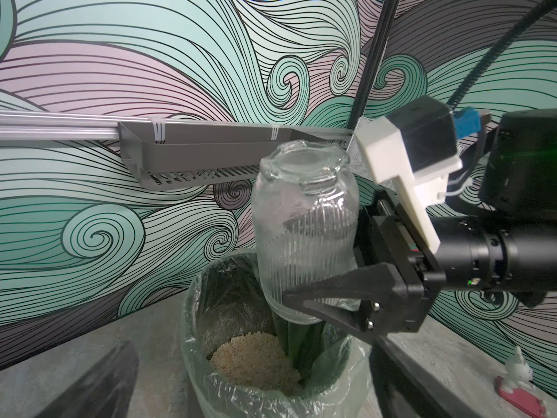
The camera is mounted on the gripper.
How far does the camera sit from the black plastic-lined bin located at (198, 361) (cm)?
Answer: The black plastic-lined bin located at (198, 361) is at a depth of 21.5 cm.
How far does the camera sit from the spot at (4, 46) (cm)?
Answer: The spot at (4, 46) is at a depth of 24.9 cm.
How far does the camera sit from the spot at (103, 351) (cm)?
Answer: The spot at (103, 351) is at a depth of 40.9 cm.
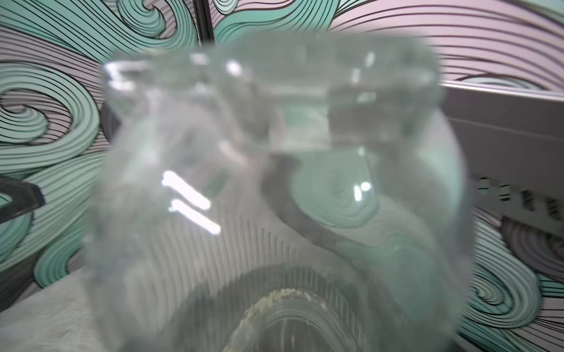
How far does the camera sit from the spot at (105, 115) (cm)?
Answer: The spot at (105, 115) is at a depth of 46.4 cm.
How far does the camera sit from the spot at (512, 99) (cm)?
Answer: The spot at (512, 99) is at a depth of 21.3 cm.
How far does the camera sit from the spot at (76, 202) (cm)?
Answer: The spot at (76, 202) is at a depth of 47.1 cm.
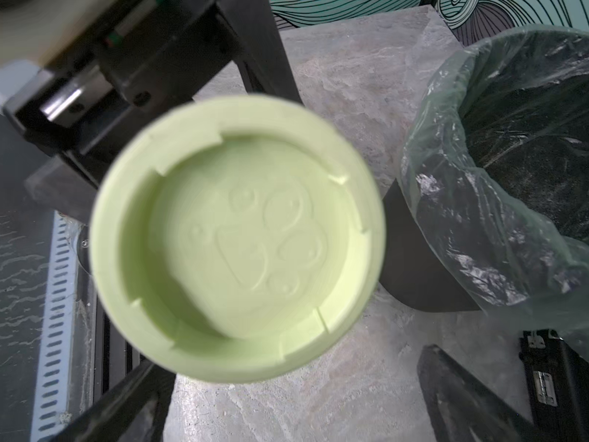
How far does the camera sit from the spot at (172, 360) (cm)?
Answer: The spot at (172, 360) is at a depth of 6.8 cm.
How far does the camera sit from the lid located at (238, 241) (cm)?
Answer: The lid located at (238, 241) is at a depth of 7.2 cm.
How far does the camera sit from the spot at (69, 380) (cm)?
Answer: The spot at (69, 380) is at a depth of 32.1 cm.
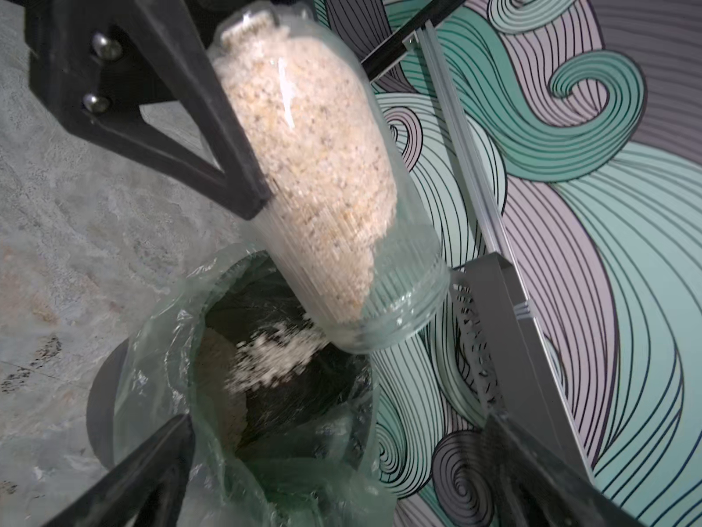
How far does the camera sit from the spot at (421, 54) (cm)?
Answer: The spot at (421, 54) is at a depth of 61.1 cm.
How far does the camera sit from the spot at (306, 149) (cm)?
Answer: The spot at (306, 149) is at a depth of 11.0 cm.
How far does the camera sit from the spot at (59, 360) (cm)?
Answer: The spot at (59, 360) is at a depth of 29.9 cm.
